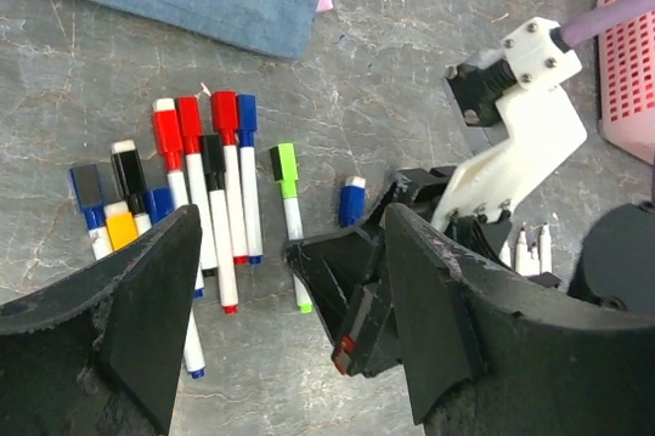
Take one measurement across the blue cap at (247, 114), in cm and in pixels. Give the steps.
Actual span: about 3.2 cm
Edge pixels: (247, 95), (247, 146)
Span in the image = 146 - 95 = 51 px
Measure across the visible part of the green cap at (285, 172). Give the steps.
Actual span: about 3.6 cm
Edge pixels: (281, 143), (289, 199)
Span in the image = sqrt((289 - 281)^2 + (199 - 143)^2) = 57 px
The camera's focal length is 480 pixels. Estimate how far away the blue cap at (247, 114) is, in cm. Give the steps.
Distance from the camera = focal length * actual span / span in the image = 480 * 3.2 / 51 = 30.1 cm
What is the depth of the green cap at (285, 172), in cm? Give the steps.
Distance from the camera = focal length * actual span / span in the image = 480 * 3.6 / 57 = 30.3 cm
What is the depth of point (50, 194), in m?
0.241
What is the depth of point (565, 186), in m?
0.480
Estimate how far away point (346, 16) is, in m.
0.371
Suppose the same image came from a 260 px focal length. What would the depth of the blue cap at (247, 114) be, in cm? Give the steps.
Distance from the camera = focal length * actual span / span in the image = 260 * 3.2 / 51 = 16.3 cm
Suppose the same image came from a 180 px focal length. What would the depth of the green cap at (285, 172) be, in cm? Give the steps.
Distance from the camera = focal length * actual span / span in the image = 180 * 3.6 / 57 = 11.4 cm
